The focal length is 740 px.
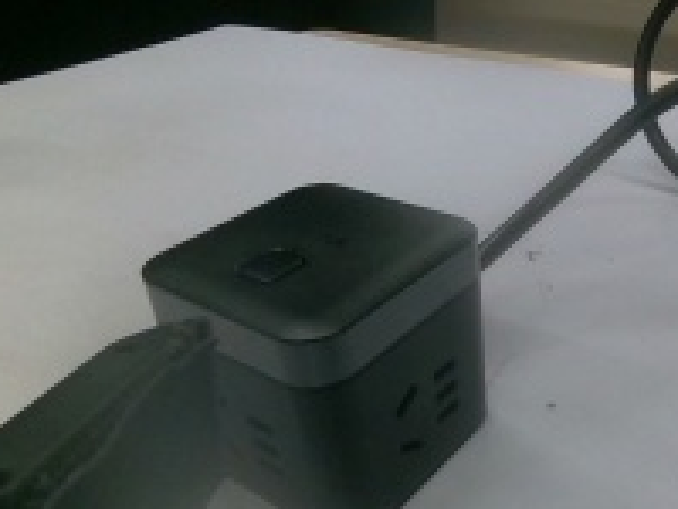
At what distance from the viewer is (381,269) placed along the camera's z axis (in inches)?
6.22

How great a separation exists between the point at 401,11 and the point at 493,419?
124.8cm

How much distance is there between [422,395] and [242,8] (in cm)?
101.1

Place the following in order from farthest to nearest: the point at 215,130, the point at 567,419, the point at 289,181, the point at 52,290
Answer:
the point at 215,130 → the point at 289,181 → the point at 52,290 → the point at 567,419

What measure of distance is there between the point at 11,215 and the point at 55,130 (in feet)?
0.41

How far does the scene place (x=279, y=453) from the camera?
165 mm

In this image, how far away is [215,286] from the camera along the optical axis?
16.3 cm

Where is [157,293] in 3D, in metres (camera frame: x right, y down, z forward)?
(-0.039, 0.009, 0.173)

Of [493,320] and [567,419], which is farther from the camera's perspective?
[493,320]

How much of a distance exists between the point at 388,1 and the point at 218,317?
124.8cm

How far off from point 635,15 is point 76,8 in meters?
1.10

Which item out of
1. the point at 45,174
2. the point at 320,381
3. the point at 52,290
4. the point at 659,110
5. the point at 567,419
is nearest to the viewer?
the point at 320,381

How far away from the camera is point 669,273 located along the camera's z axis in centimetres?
24.6

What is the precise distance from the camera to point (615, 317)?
228 millimetres

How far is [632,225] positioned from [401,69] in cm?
28.2

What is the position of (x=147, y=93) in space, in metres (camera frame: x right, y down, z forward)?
(-0.123, -0.106, 0.532)

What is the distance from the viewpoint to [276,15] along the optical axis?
1142 mm

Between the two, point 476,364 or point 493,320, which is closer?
point 476,364

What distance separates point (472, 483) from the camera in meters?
0.18

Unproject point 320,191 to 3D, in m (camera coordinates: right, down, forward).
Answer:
(-0.004, -0.016, 0.201)

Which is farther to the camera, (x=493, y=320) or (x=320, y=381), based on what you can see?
(x=493, y=320)

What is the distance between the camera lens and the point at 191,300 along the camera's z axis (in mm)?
164

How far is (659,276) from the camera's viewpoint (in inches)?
9.65
